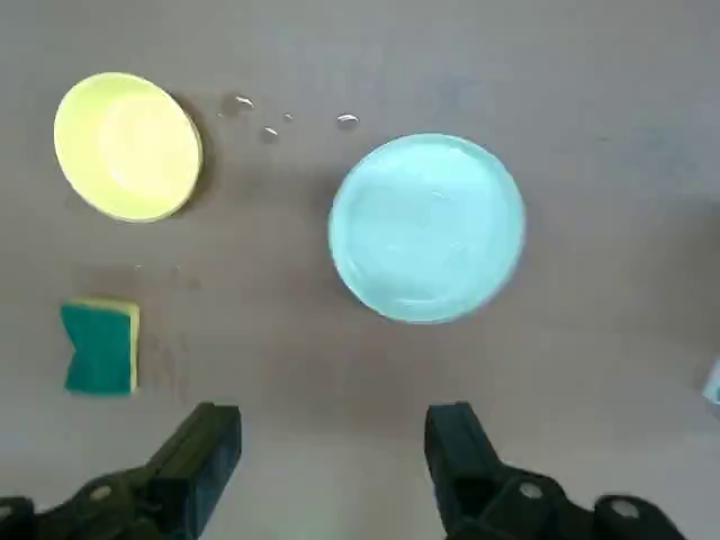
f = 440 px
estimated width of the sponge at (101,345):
2.5 inches
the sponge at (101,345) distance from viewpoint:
17.6 inches
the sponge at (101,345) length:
4.2 inches
